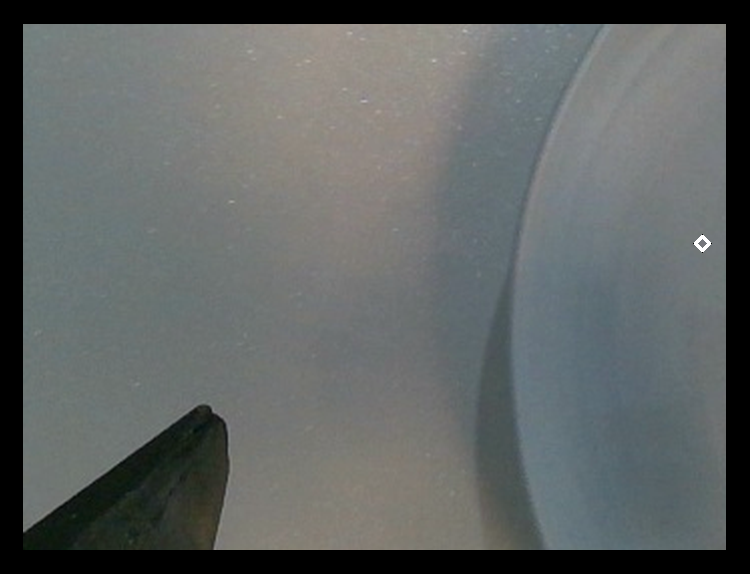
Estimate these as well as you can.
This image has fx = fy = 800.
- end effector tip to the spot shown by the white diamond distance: 2.8 in
